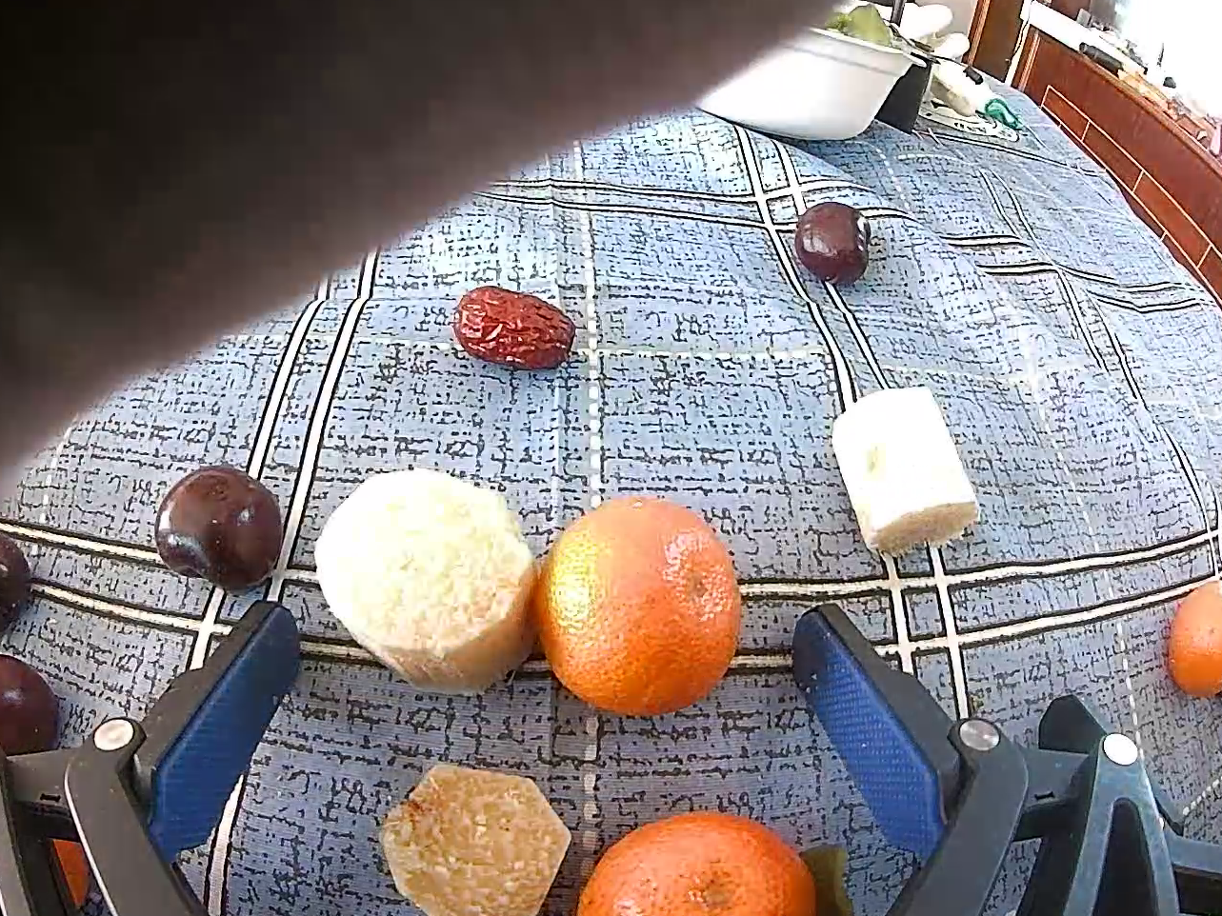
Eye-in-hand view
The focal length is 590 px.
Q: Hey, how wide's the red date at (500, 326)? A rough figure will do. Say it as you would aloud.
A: Two centimetres
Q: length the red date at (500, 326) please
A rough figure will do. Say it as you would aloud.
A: Three centimetres
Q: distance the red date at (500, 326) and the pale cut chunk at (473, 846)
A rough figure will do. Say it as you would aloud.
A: Eleven centimetres
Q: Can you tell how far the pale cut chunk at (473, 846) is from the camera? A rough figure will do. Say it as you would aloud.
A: Seven centimetres
